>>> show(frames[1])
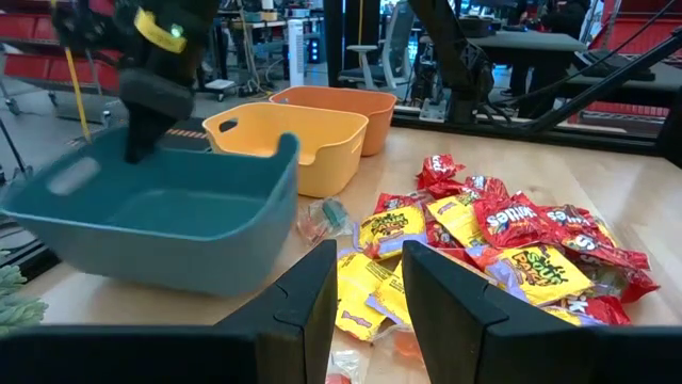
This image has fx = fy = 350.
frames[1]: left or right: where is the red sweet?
Right.
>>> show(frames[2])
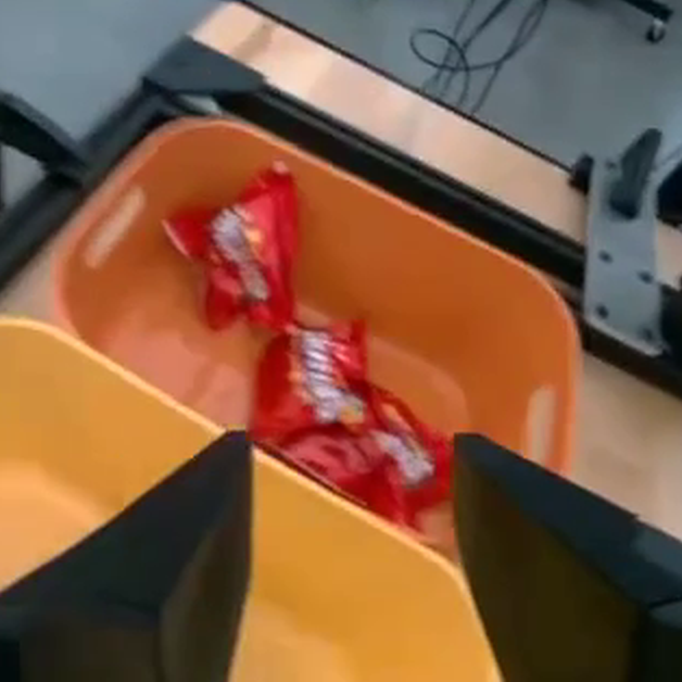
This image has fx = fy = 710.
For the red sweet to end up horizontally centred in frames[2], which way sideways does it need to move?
Right.
